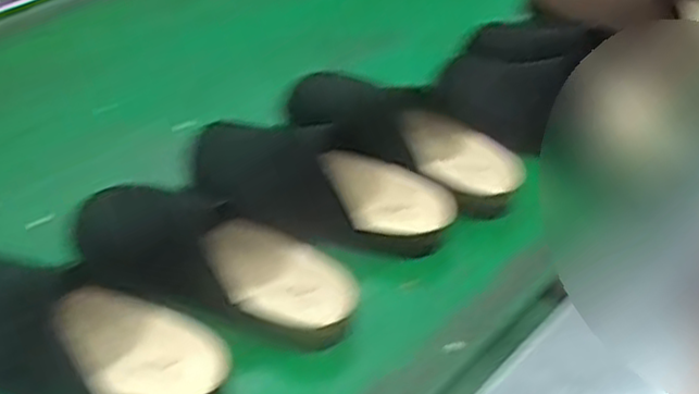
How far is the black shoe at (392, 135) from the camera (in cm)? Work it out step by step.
Opposite edges: (300, 79), (517, 191)
Actual span across the line of sight ≈ 26.3 cm
Span in the image = √((517 - 300)² + (191 - 79)²) = 244 px
Focal length ≈ 810 px
Distance from the camera = focal length · actual span / span in the image = 810 · 26.3 / 244 = 87.3 cm
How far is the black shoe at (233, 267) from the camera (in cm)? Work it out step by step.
Opposite edges: (76, 213), (357, 305)
Actual span across the line of sight ≈ 27.0 cm
Span in the image = √((357 - 76)² + (305 - 213)²) = 296 px
Distance from the camera = focal length · actual span / span in the image = 810 · 27.0 / 296 = 73.9 cm
